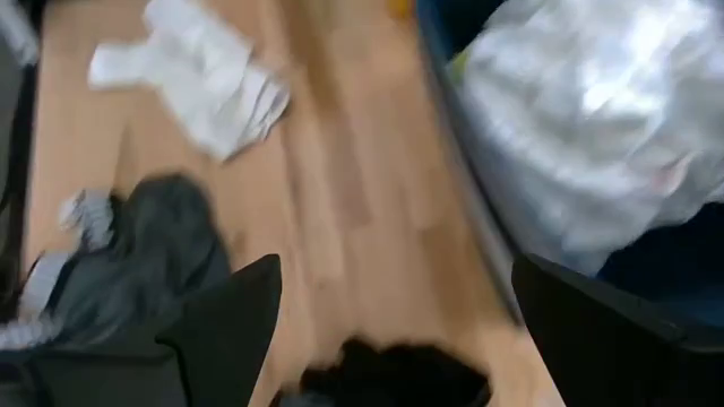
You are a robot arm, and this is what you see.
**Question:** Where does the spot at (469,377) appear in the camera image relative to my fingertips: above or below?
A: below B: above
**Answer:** A: below

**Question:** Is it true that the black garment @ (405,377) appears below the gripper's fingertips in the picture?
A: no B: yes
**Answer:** B: yes

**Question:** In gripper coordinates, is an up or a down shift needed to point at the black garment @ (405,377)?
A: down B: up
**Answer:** A: down

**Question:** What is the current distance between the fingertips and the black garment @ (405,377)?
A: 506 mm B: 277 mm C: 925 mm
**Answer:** B: 277 mm

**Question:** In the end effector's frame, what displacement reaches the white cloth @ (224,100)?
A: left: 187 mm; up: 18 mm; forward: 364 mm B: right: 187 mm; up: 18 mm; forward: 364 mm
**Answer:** A: left: 187 mm; up: 18 mm; forward: 364 mm

